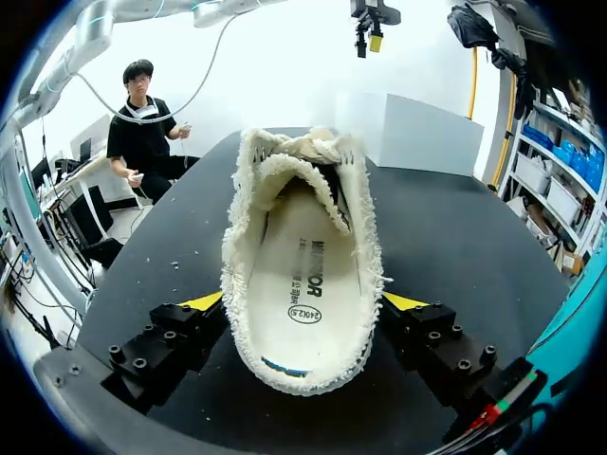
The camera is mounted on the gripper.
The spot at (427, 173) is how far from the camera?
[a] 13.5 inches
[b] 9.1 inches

a

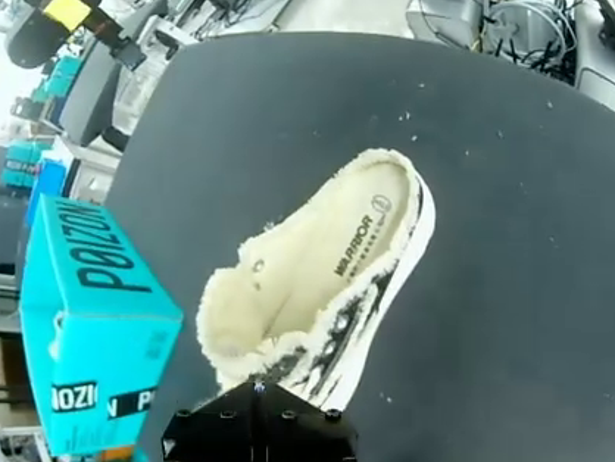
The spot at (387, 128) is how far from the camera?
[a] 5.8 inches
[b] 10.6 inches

b

